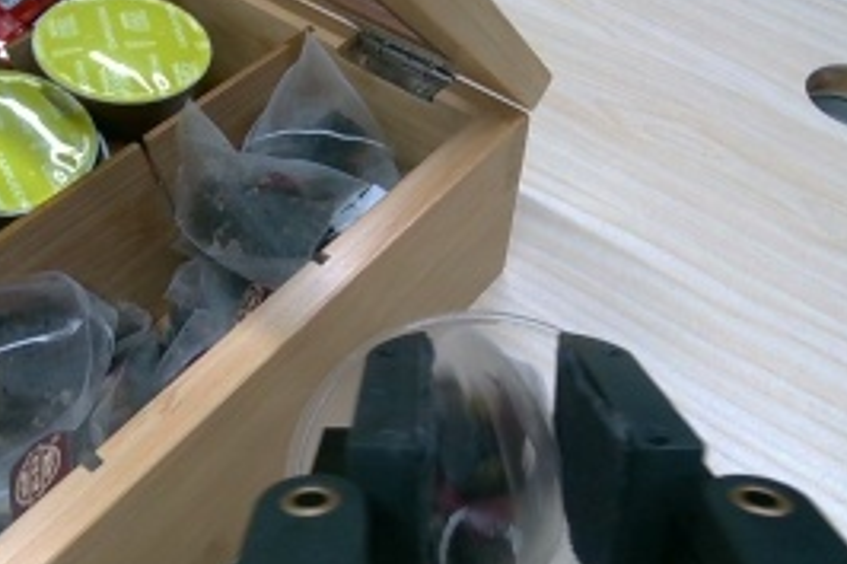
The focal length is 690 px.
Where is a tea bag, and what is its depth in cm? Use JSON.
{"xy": [316, 125], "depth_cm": 20.6}
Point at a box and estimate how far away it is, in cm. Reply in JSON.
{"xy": [132, 530], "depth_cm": 14.9}
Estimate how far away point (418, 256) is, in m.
0.195
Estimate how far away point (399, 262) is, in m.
0.187
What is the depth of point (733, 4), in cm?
37.5
